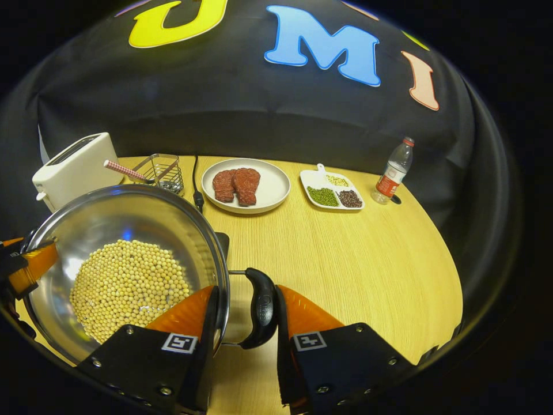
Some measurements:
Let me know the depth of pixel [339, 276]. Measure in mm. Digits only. 293
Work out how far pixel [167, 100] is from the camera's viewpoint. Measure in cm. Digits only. 36.5
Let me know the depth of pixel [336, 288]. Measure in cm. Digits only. 27.4
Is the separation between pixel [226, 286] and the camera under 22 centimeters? Yes
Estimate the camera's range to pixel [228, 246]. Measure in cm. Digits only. 30.5
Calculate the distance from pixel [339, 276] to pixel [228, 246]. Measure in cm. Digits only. 20.5
